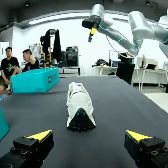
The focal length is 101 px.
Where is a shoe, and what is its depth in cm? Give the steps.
Pixel: (79, 106)
Edges: (66, 106), (93, 105)
Size in pixels = √((93 - 66)² + (106 - 105)²) = 27 px
Actual size ≈ 7.9 cm
Depth = focal length · actual size / size in pixels = 101 · 7.9 / 27 = 29.6 cm
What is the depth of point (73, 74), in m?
3.411
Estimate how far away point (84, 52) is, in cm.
315.9
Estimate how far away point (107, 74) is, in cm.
311.2
